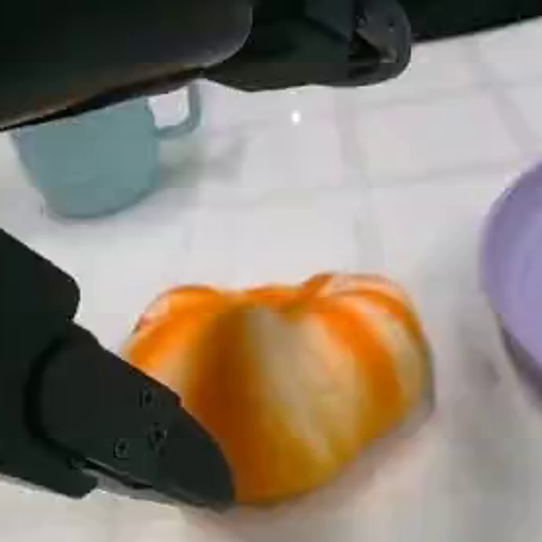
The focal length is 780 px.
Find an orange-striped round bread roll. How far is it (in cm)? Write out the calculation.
Pixel: (296, 376)
Edge pixels: (239, 292), (360, 448)
Size in the image = sqrt((360 - 239)**2 + (448 - 292)**2) = 197 px
Actual size ~ 6.3 cm
Depth = focal length * actual size / size in the image = 780 * 6.3 / 197 = 24.9 cm
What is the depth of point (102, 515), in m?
0.244
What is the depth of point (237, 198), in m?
0.394
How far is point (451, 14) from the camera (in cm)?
70.1
